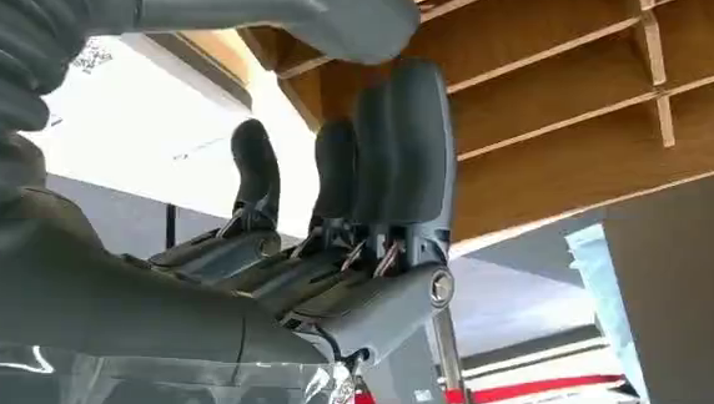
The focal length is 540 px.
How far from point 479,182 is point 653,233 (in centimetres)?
13.0

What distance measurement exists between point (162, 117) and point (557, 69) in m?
0.21

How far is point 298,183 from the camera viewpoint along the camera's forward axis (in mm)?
453

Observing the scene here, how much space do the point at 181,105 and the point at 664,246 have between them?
259 mm

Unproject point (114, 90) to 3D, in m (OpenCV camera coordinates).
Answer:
(-0.117, -0.055, 0.272)

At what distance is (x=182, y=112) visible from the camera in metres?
0.30

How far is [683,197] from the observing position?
0.26 meters

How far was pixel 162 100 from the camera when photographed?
284 millimetres

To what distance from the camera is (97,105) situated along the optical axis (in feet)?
0.92

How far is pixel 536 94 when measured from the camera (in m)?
0.16

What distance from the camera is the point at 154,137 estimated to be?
314 mm

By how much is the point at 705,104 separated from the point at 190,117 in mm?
244

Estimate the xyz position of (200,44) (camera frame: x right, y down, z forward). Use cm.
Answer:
(-7.9, -8.0, 28.0)

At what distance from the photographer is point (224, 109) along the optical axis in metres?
0.30

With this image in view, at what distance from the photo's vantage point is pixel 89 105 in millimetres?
279

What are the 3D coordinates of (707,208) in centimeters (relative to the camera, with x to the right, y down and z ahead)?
(17.5, 0.4, 25.3)
